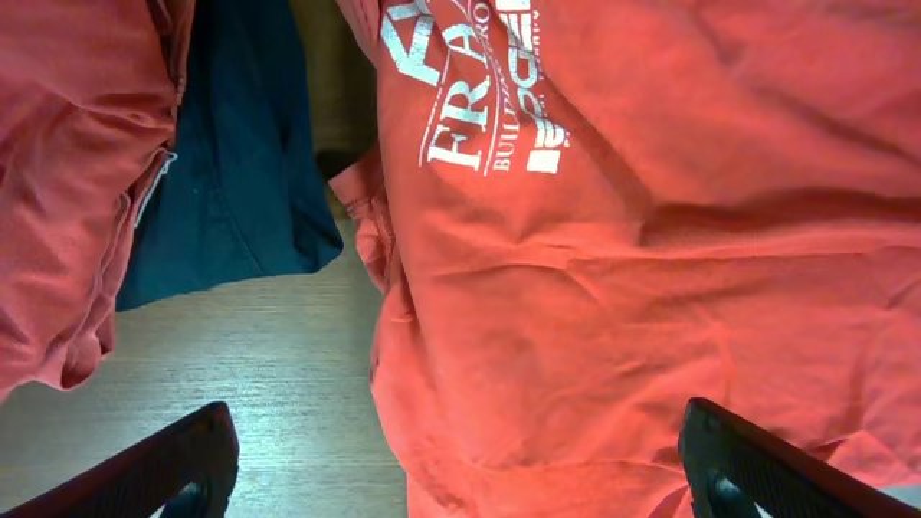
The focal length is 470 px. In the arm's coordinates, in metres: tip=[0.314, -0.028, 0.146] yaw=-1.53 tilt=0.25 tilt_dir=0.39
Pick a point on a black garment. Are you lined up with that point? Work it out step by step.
Black garment: pixel (238, 223)
Where the gripper would land: (484, 268)
Gap right in the picture ≈ -0.102 m
Gap up in the picture ≈ 0.024 m
Picture right, in the arm's axes = (cos(yaw), sin(yaw)) = (cos(-1.53), sin(-1.53)) = (0.041, -0.999)
Picture up, in the arm's axes = (-sin(yaw), cos(yaw)) = (0.999, 0.041)
Move = gap right · picture right + gap up · picture up = -0.102 · (0.041, -0.999) + 0.024 · (0.999, 0.041) = (0.020, 0.103) m
Goal = tip + move = (0.314, -0.028) + (0.020, 0.103) = (0.334, 0.075) m
Distance to move = √(0.020² + 0.103²) = 0.105 m
Lined up (within 0.02 m)? 0.105 ≥ 0.02, so no
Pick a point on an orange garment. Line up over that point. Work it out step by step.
Orange garment: pixel (631, 200)
Where the gripper would land: (484, 268)
Gap right in the picture ≈ 0.069 m
Gap up in the picture ≈ 0.032 m
Picture right, in the arm's axes = (cos(yaw), sin(yaw)) = (cos(-1.53), sin(-1.53)) = (0.041, -0.999)
Picture up, in the arm's axes = (-sin(yaw), cos(yaw)) = (0.999, 0.041)
Move = gap right · picture right + gap up · picture up = 0.069 · (0.041, -0.999) + 0.032 · (0.999, 0.041) = (0.035, -0.068) m
Goal = tip + move = (0.314, -0.028) + (0.035, -0.068) = (0.349, -0.096) m
Distance to move = √(0.035² + (-0.068)²) = 0.076 m
Lined up before the move (within 0.02 m)? 0.076 ≥ 0.02, so no
